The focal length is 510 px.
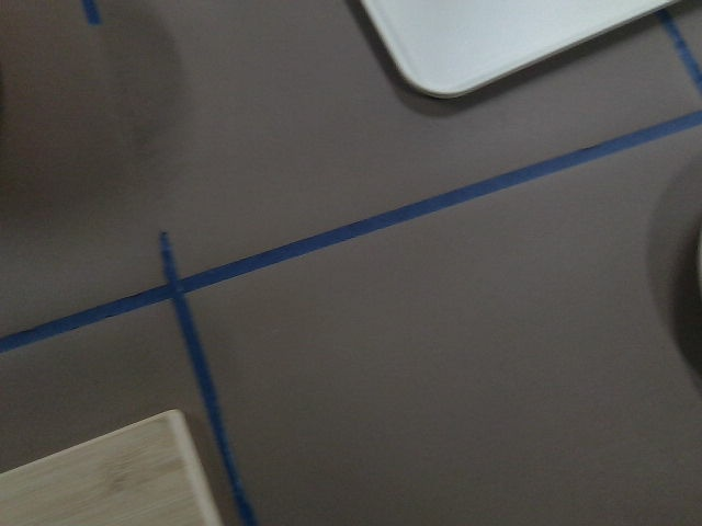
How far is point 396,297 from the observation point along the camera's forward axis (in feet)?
1.114

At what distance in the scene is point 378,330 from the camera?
1.101 ft

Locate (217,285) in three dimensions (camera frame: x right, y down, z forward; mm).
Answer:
(-90, 13, 342)

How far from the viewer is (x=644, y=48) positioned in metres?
0.371

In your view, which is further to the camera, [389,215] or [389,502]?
[389,215]

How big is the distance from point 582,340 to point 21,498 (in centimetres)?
36.2

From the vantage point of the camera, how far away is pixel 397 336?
0.335 metres

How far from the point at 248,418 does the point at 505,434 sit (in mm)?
163

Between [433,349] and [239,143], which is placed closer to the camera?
[433,349]

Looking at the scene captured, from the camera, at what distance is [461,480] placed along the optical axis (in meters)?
0.318

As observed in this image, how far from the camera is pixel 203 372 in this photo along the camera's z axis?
33.1 cm

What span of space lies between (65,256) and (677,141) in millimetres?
432

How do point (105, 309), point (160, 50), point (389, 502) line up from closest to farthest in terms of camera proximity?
1. point (389, 502)
2. point (105, 309)
3. point (160, 50)

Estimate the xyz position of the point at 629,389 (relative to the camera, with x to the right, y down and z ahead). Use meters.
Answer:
(0.178, 0.080, 0.328)

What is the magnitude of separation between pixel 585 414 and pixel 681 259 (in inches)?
4.92

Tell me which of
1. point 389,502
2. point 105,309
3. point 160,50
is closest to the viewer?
point 389,502

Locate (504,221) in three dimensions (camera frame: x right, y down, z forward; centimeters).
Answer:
(10.4, -3.0, 34.8)

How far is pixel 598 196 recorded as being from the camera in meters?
0.351

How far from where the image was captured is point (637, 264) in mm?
342

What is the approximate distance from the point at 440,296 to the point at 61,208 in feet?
0.874

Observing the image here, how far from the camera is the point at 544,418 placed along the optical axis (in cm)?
32.5

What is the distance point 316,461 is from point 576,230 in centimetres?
23.0

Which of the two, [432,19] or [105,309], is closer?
[105,309]
